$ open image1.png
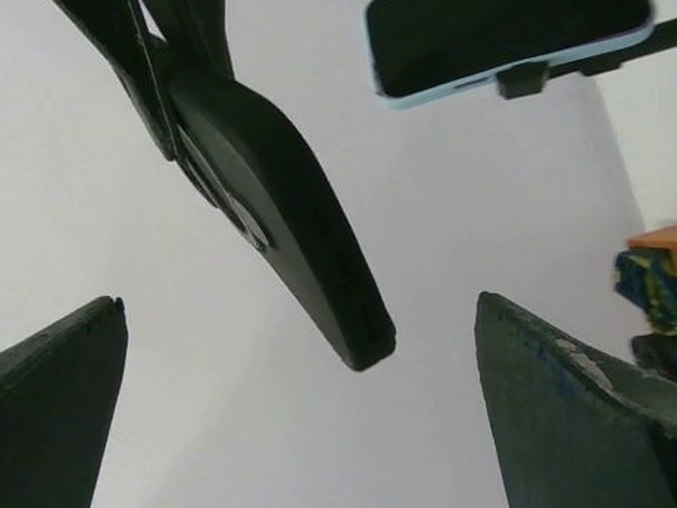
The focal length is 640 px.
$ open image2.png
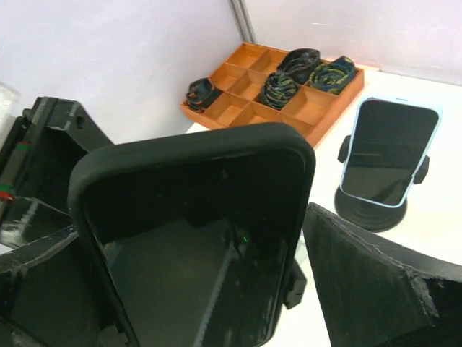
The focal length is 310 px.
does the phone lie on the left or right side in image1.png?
right
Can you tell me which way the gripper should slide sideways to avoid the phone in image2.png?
left
